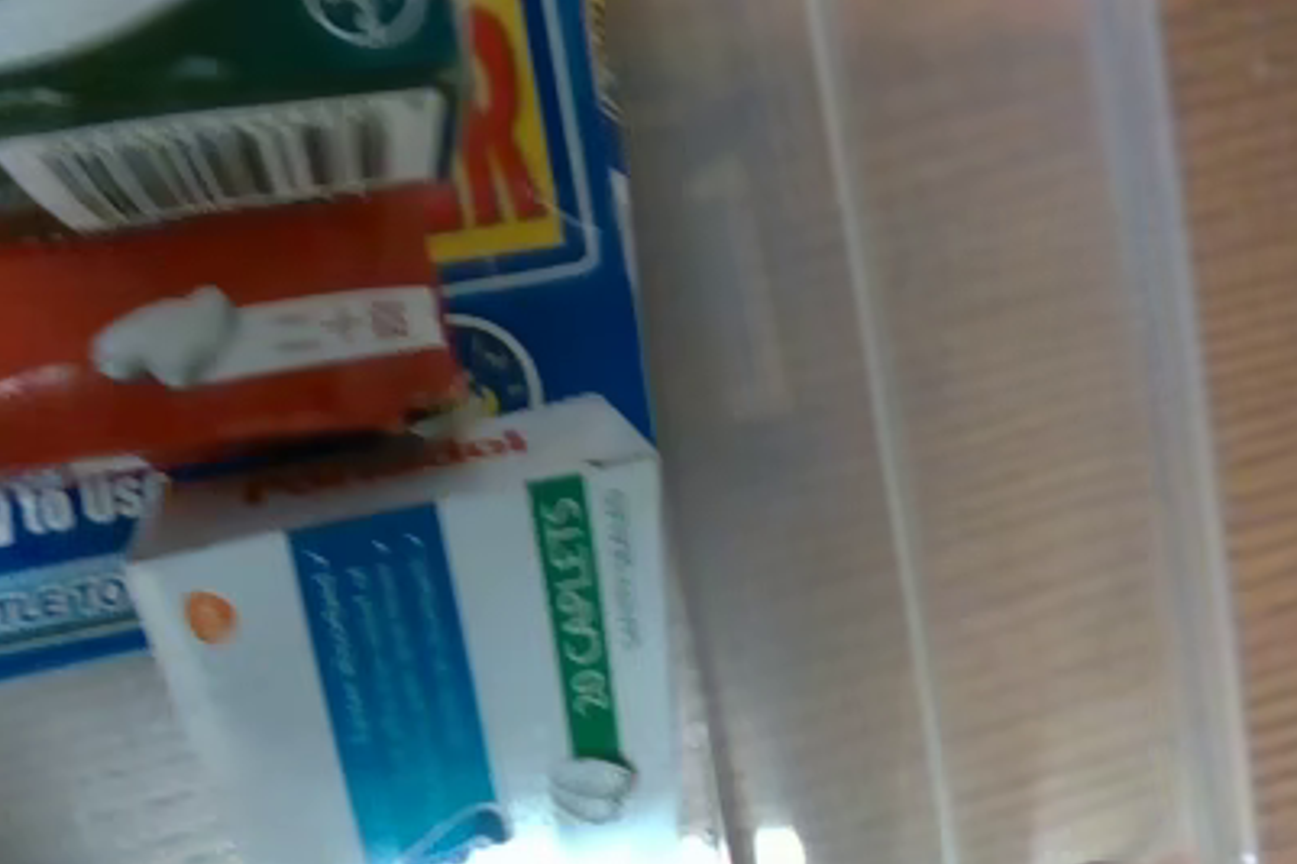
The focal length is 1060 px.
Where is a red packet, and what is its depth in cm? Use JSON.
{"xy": [179, 347], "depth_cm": 9.3}
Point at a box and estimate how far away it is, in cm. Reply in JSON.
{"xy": [409, 626], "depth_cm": 9.8}
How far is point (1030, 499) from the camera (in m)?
0.18
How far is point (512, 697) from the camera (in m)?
0.10
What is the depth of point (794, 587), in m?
0.17
